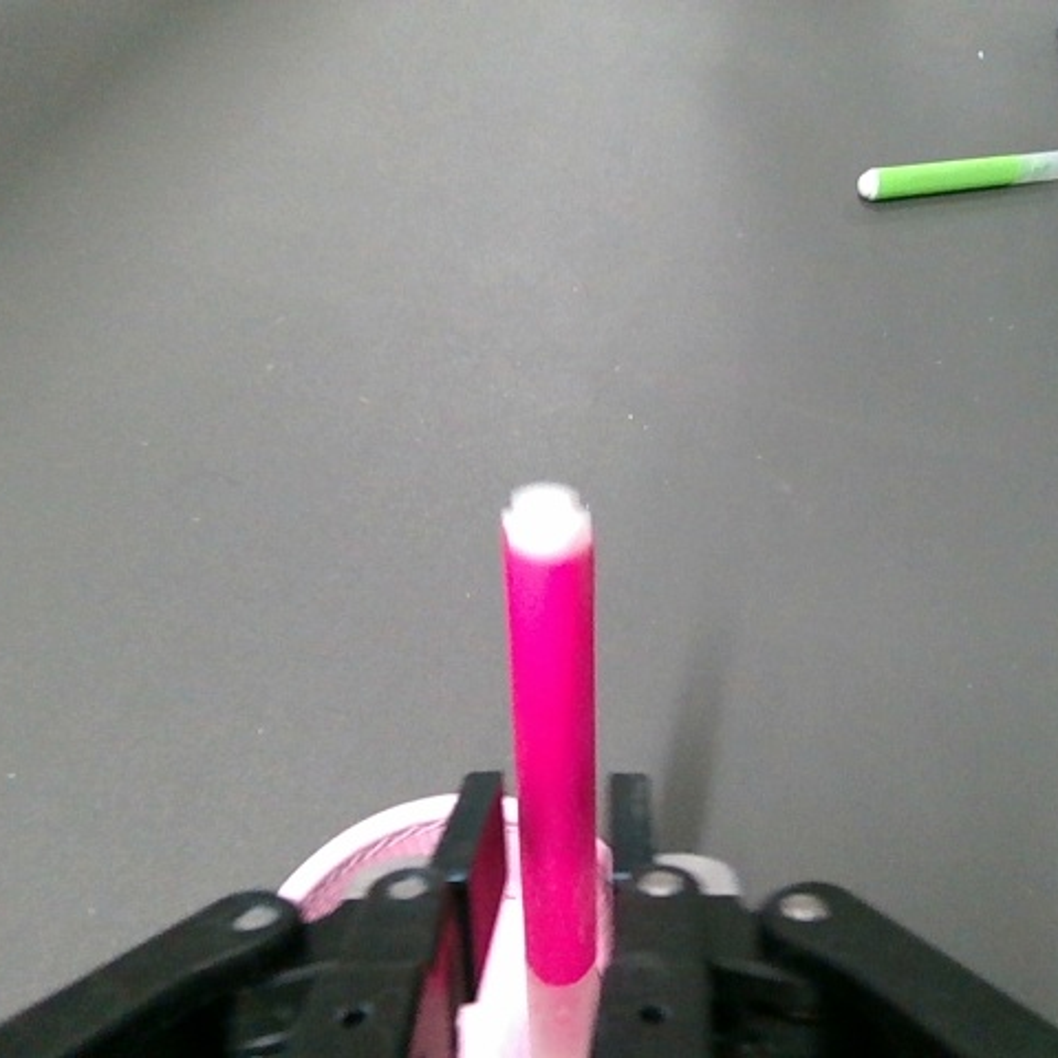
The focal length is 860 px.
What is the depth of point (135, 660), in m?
0.29
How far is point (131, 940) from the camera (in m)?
0.25
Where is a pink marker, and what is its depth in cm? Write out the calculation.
Position in the image: (552, 706)
Endpoints: (517, 770), (594, 769)
Apparent size = √((594 − 517)² + (770 − 769)²) = 77 px
True size ≈ 1.3 cm
Depth = focal length × true size / apparent size = 860 × 1.3 / 77 = 14.5 cm
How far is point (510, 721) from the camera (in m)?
0.29
